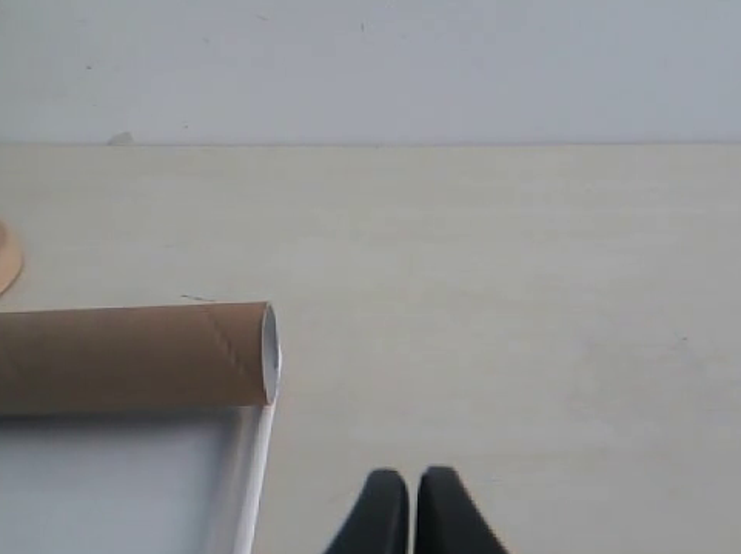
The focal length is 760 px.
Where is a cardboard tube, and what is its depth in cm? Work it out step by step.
Pixel: (88, 360)
Edges: (101, 310), (105, 412)
Size in the image = √((105 − 101)² + (412 − 310)²) = 102 px
Real size ≈ 4.7 cm
Distance from the camera = focal length × real size / size in the image = 760 × 4.7 / 102 = 35.0 cm
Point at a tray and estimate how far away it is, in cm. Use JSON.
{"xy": [91, 536], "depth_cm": 32.6}
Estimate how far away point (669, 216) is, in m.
0.567
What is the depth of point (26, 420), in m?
0.381
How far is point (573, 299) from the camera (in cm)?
47.5
